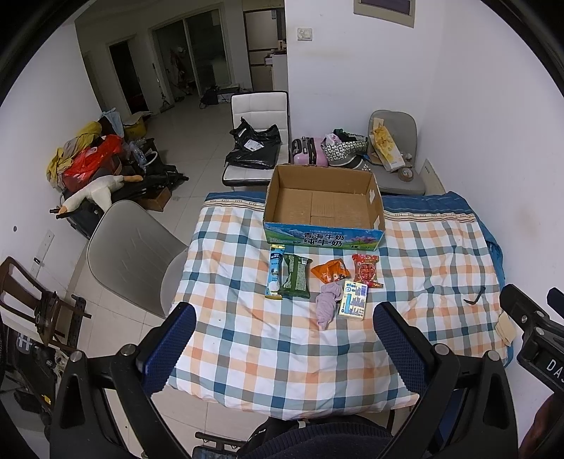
Which sits in front relative to the camera, the grey chair at 130,254 or the point at 319,401? -> The point at 319,401.
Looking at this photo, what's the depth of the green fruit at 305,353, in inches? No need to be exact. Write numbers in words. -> Not found.
Locate a checkered table with one point. -> 282,353
